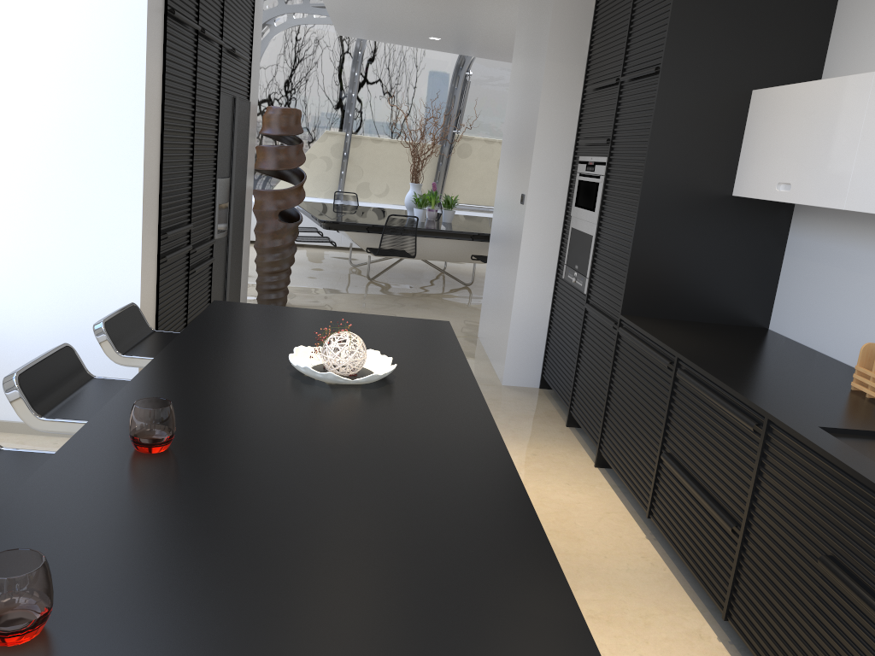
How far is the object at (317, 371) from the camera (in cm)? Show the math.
Edge pixels: (289, 360), (396, 366)
Actual size ~ 33.7 cm
Apparent size = sqrt((396 - 289)**2 + (366 - 360)**2) = 107 px
Focal length ~ 760 px
Distance = focal length * actual size / apparent size = 760 * 33.7 / 107 = 239.4 cm
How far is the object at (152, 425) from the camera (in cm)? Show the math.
Edge pixels: (152, 397), (152, 453)
Actual size ~ 12.3 cm
Apparent size = 453 - 397 = 56 px
Distance = focal length * actual size / apparent size = 760 * 12.3 / 56 = 166.9 cm
